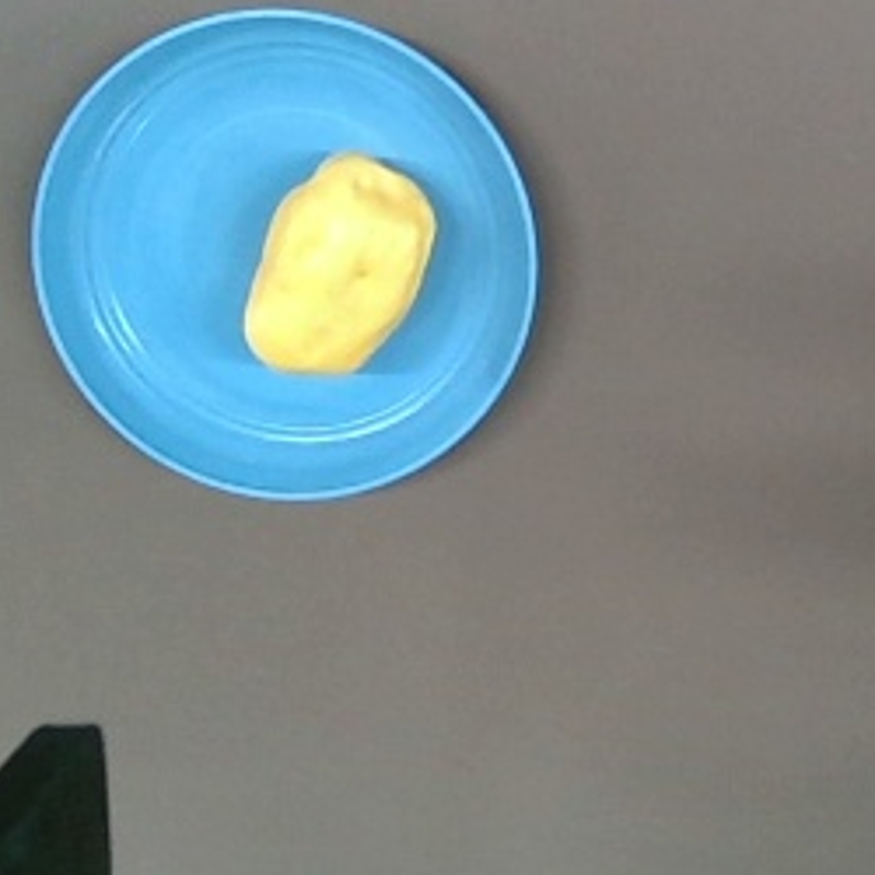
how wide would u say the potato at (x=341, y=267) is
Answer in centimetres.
approx. 6.1cm
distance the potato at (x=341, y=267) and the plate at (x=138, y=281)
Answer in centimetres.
approx. 10.5cm
